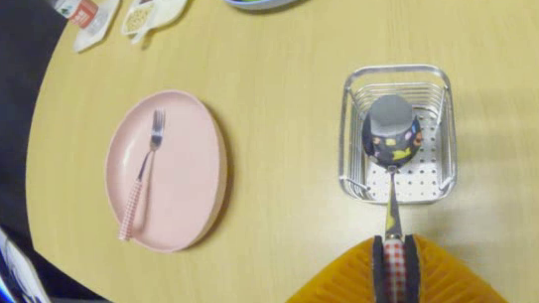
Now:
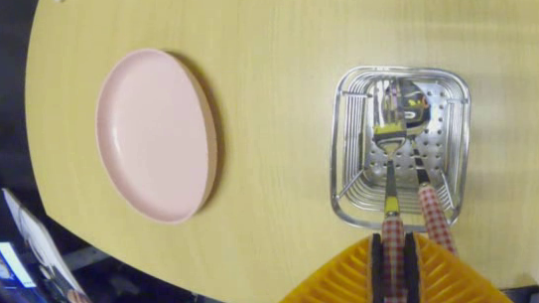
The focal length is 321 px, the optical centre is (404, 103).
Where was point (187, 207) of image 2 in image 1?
[187, 236]
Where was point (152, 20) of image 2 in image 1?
[173, 71]
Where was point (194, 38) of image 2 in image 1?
[212, 91]
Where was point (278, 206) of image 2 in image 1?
[282, 239]
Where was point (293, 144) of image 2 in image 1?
[299, 177]
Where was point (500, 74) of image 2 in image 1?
[481, 104]
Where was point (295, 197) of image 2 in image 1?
[299, 229]
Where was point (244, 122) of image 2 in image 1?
[254, 159]
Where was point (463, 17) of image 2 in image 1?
[443, 63]
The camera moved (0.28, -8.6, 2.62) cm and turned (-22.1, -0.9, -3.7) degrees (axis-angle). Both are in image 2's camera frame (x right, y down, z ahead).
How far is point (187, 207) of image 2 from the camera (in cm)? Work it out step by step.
Same point in image 1: (187, 236)
Lens distortion: too large to triangulate
Depth by eye ~ 27.6 cm
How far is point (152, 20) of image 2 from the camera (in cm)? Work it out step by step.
Same point in image 1: (173, 71)
Lens distortion: too large to triangulate
Depth by eye ~ 29.0 cm
